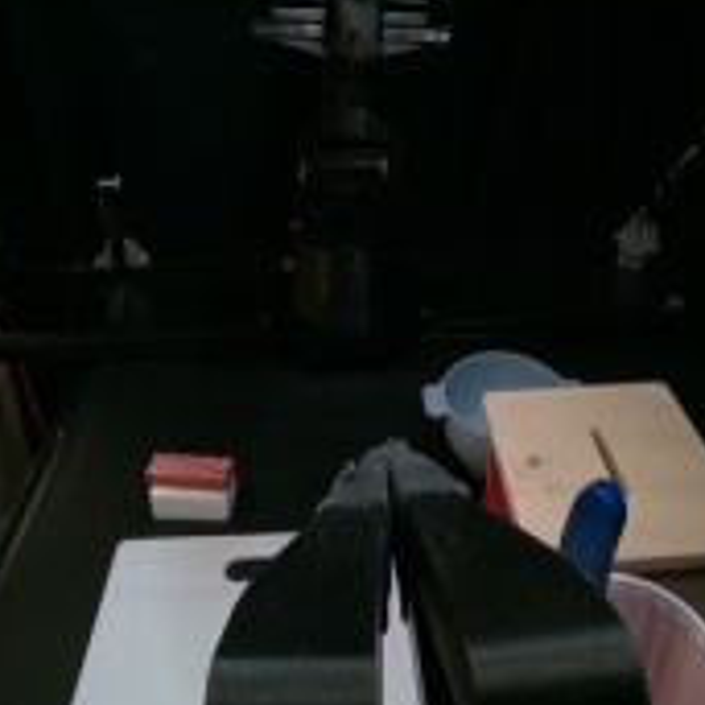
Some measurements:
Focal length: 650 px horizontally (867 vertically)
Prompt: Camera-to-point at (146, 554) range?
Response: 21.4 inches

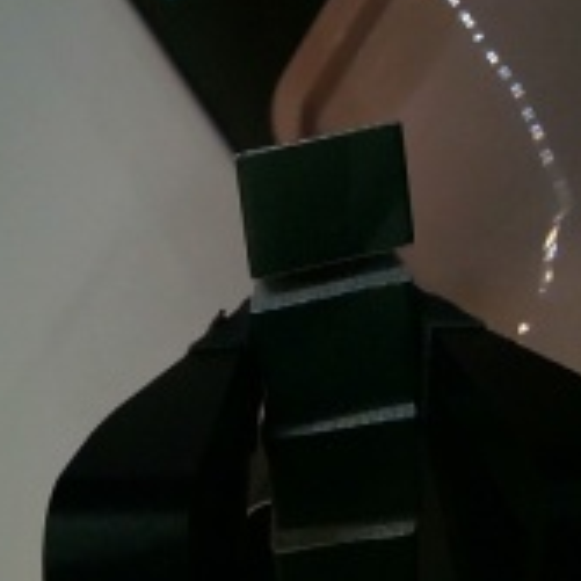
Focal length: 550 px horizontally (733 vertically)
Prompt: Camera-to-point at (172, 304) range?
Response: 10.5 inches

